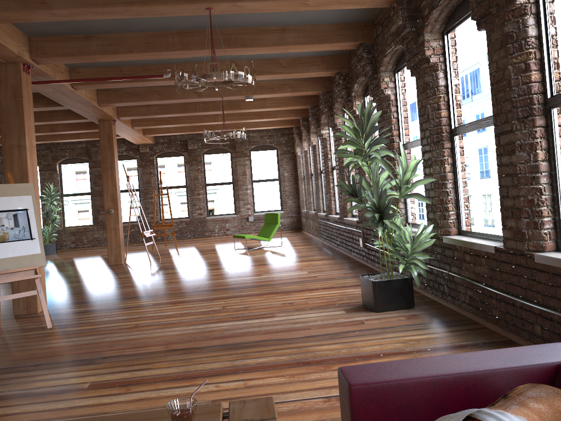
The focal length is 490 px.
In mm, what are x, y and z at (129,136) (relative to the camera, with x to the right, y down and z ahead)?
(-4074, -1378, 13052)

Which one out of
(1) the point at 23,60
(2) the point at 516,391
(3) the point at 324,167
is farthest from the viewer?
(3) the point at 324,167

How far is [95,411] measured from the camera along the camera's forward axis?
116 inches

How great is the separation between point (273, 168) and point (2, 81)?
10.3m

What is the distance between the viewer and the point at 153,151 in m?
15.1

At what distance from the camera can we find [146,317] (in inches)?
208

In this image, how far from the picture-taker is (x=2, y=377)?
3.67 m

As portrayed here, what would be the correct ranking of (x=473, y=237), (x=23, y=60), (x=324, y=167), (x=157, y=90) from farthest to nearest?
(x=324, y=167) → (x=157, y=90) → (x=23, y=60) → (x=473, y=237)

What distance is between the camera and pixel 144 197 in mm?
15099

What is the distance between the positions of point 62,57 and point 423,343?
525cm

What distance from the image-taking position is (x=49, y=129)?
1163 cm

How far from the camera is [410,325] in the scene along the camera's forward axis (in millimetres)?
4208

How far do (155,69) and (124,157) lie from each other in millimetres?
8270

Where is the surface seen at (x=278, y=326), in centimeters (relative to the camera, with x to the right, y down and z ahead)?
(-2, 129, 450)

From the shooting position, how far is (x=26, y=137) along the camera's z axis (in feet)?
19.5

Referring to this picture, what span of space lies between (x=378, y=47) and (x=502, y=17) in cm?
283

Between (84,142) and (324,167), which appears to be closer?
(324,167)

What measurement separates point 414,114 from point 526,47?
2457 mm

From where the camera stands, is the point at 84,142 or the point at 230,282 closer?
the point at 230,282

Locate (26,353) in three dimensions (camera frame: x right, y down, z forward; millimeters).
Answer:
(-2242, 1455, 4276)

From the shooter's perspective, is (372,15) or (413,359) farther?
(372,15)

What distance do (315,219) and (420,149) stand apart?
269 inches

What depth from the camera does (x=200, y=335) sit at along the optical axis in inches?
174
